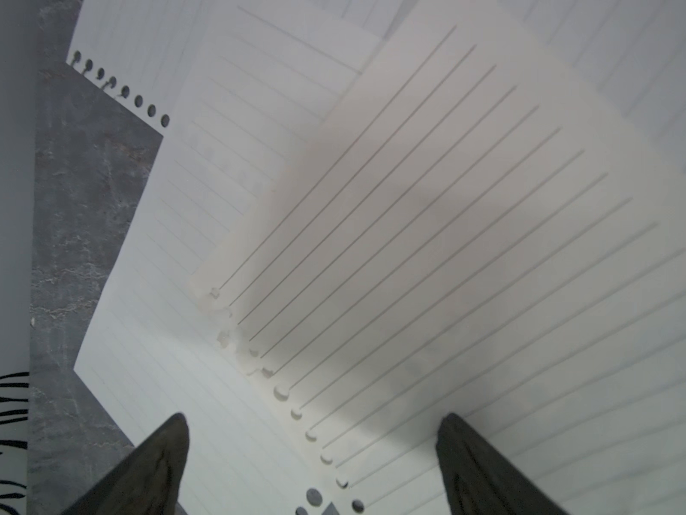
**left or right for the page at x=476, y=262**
Easy: right.

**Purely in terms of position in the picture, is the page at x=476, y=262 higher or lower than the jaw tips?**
In the picture, the page at x=476, y=262 appears higher than the jaw tips.

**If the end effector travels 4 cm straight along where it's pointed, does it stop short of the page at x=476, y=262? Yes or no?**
No

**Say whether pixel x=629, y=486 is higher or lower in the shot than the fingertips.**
In the shot, pixel x=629, y=486 appears lower than the fingertips.

